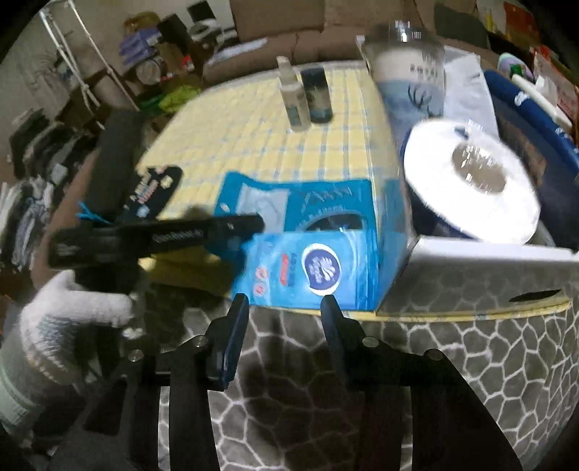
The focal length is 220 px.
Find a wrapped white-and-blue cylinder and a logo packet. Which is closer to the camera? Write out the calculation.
Wrapped white-and-blue cylinder: at (409, 73), depth ≈ 11.8 cm
Logo packet: at (311, 272), depth ≈ 18.1 cm
Depths: 11.8 < 18.1
Answer: wrapped white-and-blue cylinder
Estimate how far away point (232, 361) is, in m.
0.076
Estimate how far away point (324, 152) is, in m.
0.261
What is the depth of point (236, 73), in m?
0.848
